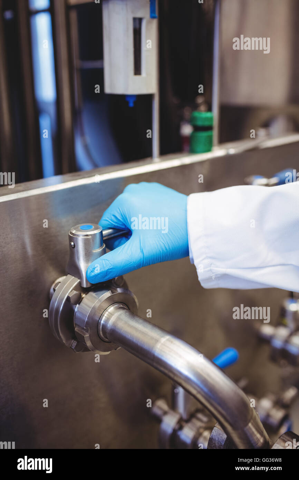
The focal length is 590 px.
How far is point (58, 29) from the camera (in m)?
0.75
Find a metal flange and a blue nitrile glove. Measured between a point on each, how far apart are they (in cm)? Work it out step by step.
Metal flange: at (85, 311), depth ≈ 63.6 cm
Blue nitrile glove: at (143, 231), depth ≈ 70.6 cm
Gap across the image ≈ 10.8 cm
Depth gap = 70.6 - 63.6 = 7.0 cm
Straight-line distance = √(gap across the image² + depth gap²) = √(10.8² + 7.0²) = 12.9 cm
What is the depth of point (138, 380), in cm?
87.0
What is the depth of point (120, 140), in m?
0.89
